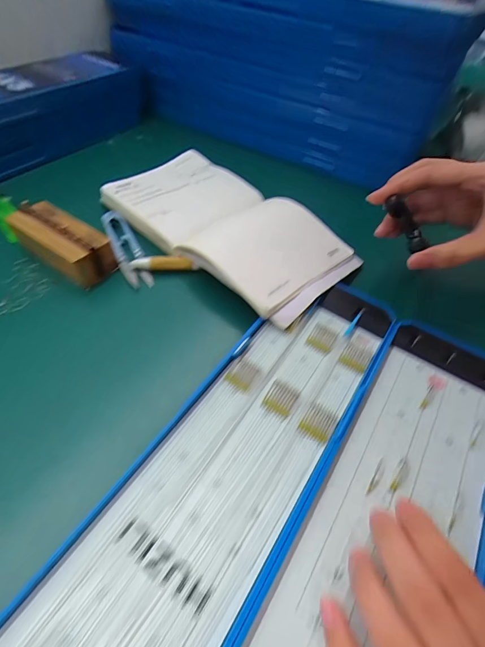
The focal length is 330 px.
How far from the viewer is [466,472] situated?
19.4cm

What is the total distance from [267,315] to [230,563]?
0.154m

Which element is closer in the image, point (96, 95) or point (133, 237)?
point (133, 237)

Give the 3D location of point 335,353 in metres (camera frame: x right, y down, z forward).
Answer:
(0.069, 0.022, 0.243)

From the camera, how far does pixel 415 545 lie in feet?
0.474

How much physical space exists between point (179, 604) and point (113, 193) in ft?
1.097

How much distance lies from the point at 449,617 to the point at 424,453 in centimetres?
9.4

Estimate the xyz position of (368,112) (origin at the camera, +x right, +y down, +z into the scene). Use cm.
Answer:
(14.2, -23.7, 37.0)

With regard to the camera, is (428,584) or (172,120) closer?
(428,584)

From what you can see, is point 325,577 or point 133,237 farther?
point 133,237

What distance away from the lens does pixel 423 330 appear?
0.850 ft

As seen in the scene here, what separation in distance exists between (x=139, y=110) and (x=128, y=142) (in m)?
0.053

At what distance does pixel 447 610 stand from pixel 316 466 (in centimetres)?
8.1

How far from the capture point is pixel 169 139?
0.498 meters

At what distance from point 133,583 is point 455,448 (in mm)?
196

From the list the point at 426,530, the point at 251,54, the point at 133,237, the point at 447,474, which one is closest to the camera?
the point at 426,530

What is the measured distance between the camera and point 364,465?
0.639 ft

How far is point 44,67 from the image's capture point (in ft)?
1.334

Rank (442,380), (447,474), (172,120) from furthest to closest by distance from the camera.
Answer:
1. (172,120)
2. (442,380)
3. (447,474)

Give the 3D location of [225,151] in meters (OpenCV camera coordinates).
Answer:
(-0.025, -0.251, 0.480)

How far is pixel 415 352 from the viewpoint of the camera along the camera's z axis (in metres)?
0.250

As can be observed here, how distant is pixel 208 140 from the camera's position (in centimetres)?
49.0

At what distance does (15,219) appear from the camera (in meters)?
0.278
